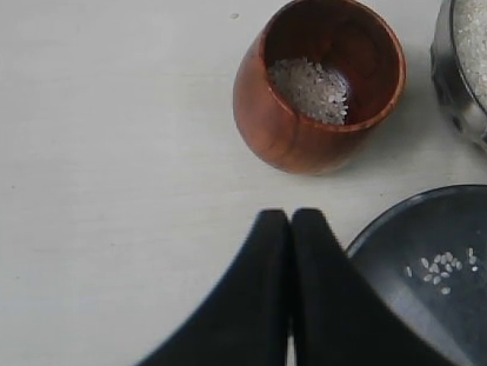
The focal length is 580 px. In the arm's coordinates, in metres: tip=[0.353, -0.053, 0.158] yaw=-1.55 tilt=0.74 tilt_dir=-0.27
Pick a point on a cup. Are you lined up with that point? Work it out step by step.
Cup: at (260, 113)
Going straight down, the gripper lands at: (195, 285)
Offset right in the picture ≈ 0.017 m
Offset up in the picture ≈ 0.068 m
Picture right, in the arm's axes = (cos(yaw), sin(yaw)) = (cos(-1.55), sin(-1.55)) = (0.021, -1.000)
Picture up, in the arm's axes = (-sin(yaw), cos(yaw)) = (1.000, 0.021)
Move = offset right * picture right + offset up * picture up = 0.017 * (0.021, -1.000) + 0.068 * (1.000, 0.021) = (0.068, -0.016) m
Goal = tip + move = (0.353, -0.053) + (0.068, -0.016) = (0.421, -0.069) m
Length of the move = sqrt(0.068^2 + (-0.016)^2) = 0.070 m
Lined up (within 0.02 m)? 0.070 >= 0.02, so no
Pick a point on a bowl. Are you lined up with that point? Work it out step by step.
Bowl: at (445, 78)
Going straight down, the gripper lands at: (195, 285)
Offset right in the picture ≈ 0.113 m
Offset up in the picture ≈ 0.098 m
Picture right, in the arm's axes = (cos(yaw), sin(yaw)) = (cos(-1.55), sin(-1.55)) = (0.021, -1.000)
Picture up, in the arm's axes = (-sin(yaw), cos(yaw)) = (1.000, 0.021)
Move = offset right * picture right + offset up * picture up = 0.113 * (0.021, -1.000) + 0.098 * (1.000, 0.021) = (0.100, -0.111) m
Goal = tip + move = (0.353, -0.053) + (0.100, -0.111) = (0.453, -0.164) m
Length of the move = sqrt(0.100^2 + (-0.111)^2) = 0.149 m
Lined up (within 0.02 m)? 0.149 >= 0.02, so no
